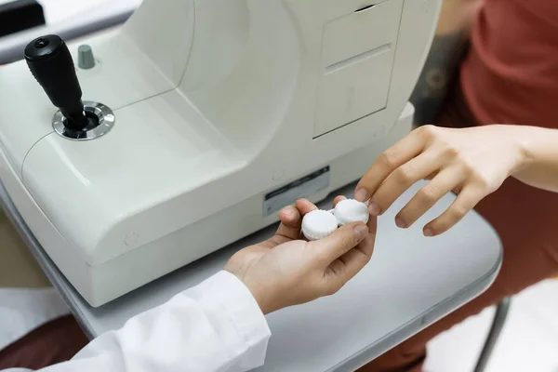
### How far is the joystick handle from where the picture was taken?
Approx. 78.2 cm

### How far is the metal ring on joystick from where the picture was taken?
Approx. 84.2 cm

### How far is the spot at pixel (132, 267) from where the picture was taken?
Approx. 81.0 cm

### How far is the spot at pixel (533, 54) from where the picture was taken?
Approx. 110.2 cm

### How far is the spot at pixel (123, 234) from where the picture was taken?
Approx. 77.6 cm

### How far is the spot at pixel (377, 6) from where the picture was taken?
Approx. 79.5 cm

### Next, the distance between the metal ring on joystick @ (94, 123) and the joystick handle @ (57, 77).
Approx. 7.2 cm

### how far between the spot at pixel (533, 54) and the spot at pixel (377, 6)
Approx. 37.4 cm

